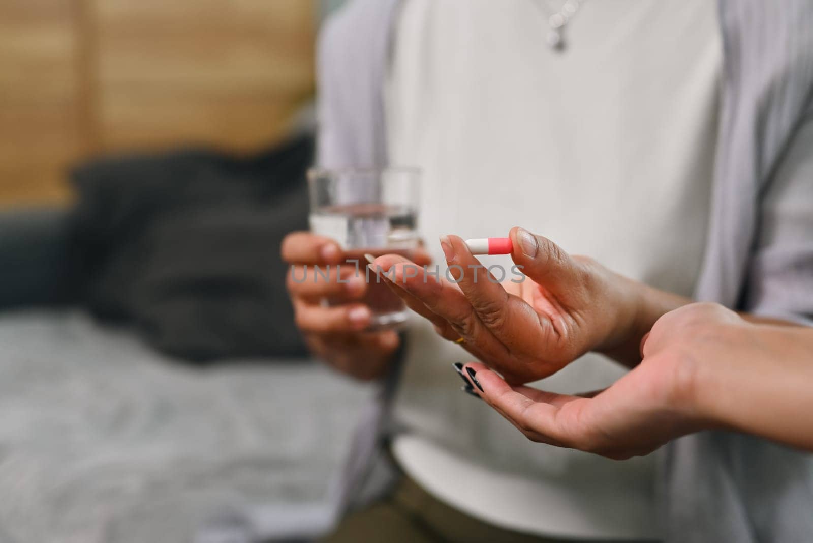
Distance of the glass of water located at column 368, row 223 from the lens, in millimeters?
Approx. 681 millimeters
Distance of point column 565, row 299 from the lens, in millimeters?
Approx. 550 millimeters
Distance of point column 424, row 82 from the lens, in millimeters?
Approx. 858 millimeters
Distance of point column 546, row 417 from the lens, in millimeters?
Approx. 523 millimeters
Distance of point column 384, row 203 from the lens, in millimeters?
Approx. 704 millimeters
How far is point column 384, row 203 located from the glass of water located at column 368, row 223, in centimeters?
Approx. 2.9 centimeters
